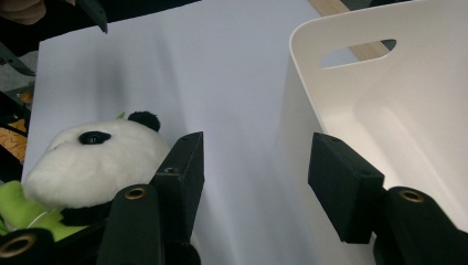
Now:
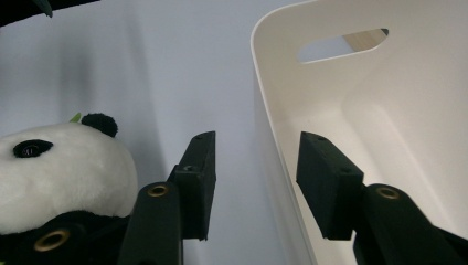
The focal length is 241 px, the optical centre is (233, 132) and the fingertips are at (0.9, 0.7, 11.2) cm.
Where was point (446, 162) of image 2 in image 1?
[456, 161]
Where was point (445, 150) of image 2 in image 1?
[453, 149]
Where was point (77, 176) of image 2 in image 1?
[135, 160]
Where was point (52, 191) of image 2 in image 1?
[116, 172]
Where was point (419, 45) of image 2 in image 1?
[422, 53]
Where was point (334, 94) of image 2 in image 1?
[348, 97]
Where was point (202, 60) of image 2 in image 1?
[226, 70]
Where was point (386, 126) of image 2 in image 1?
[397, 128]
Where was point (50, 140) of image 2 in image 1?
[107, 132]
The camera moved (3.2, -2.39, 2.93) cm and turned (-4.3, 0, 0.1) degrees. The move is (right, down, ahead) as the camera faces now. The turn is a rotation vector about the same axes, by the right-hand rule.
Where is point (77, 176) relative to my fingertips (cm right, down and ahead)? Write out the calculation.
Same point in image 1: (135, 160)
Lens distortion: small
Corrected for the turn = (135, 160) rotated by (4.3, 0, -0.1) degrees = (136, 142)
Shift in x = 136 − 77 = 59 px
Pixels from centre = 136 − 233 = -97 px
Depth = (focal length × move right − pixels from centre × move ahead) ÷ shift = (241 × 3.2 − (-97) × 2.93) ÷ 59 = (771.2 − (-284.21)) ÷ 59 = 1055.41 ÷ 59 = 17.9 cm
Right of the camera = (x − centre x) × depth ÷ focal length = (77 − 233) × 17.9 ÷ 241 = -11.6 cm
Down from the camera = (y − centre y) × depth ÷ focal length = (176 − 132) × 17.9 ÷ 241 = 3.3 cm
Offset = (right, down, depth) − fingertips = (-11.6, 3.3, 17.9) − (0.9, 0.7, 11.2) = (-12.5, 2.6, 6.7) cm
Between the fingers? no
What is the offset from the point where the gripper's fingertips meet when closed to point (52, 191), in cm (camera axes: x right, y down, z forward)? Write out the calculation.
Same point in image 1: (116, 172)
Lens distortion: small
Corrected for the turn = (116, 172) rotated by (4.3, 0, -0.1) degrees = (117, 154)
Shift in x = 117 − 52 = 65 px
Pixels from centre = 117 − 233 = -116 px
Depth = (focal length × move right − pixels from centre × move ahead) ÷ shift = (241 × 3.2 − (-116) × 2.93) ÷ 65 = (771.2 − (-339.88)) ÷ 65 = 1111.08 ÷ 65 = 17.1 cm
Right of the camera ≈ -13.0 cm
Down from the camera ≈ 4.2 cm
Offset = (right, down, depth) − fingertips = (-13.0, 4.2, 17.1) − (0.9, 0.7, 11.2) = (-13.9, 3.5, 5.9) cm
Between the fingers? no
